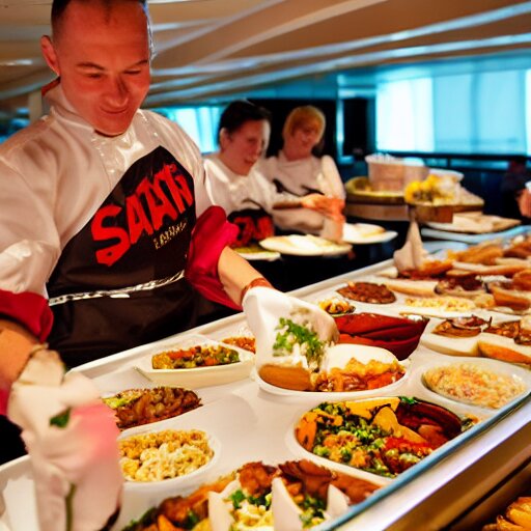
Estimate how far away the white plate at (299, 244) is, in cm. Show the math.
Edges: (259, 243), (351, 247)
True size ≈ 39.0 cm
Size in the image = sqrt((351 - 259)^2 + (247 - 243)^2) = 92 px
Focal length ≈ 710 px
Distance from the camera = focal length * true size / size in the image = 710 * 39.0 / 92 = 301.0 cm
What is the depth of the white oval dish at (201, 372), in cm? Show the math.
Edges: (139, 373), (251, 353)
True size ≈ 25.4 cm
Size in the image = sqrt((251 - 139)^2 + (373 - 353)^2) = 114 px
Distance from the camera = focal length * true size / size in the image = 710 * 25.4 / 114 = 158.2 cm
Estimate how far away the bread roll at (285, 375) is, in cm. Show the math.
Edges: (258, 374), (311, 379)
True size ≈ 11.5 cm
Size in the image = sqrt((311 - 258)^2 + (379 - 374)^2) = 53 px
Distance from the camera = focal length * true size / size in the image = 710 * 11.5 / 53 = 154.1 cm
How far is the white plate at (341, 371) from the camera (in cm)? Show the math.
Edges: (256, 374), (407, 366)
True size ≈ 32.1 cm
Size in the image = sqrt((407 - 256)^2 + (374 - 366)^2) = 151 px
Distance from the camera = focal length * true size / size in the image = 710 * 32.1 / 151 = 150.9 cm
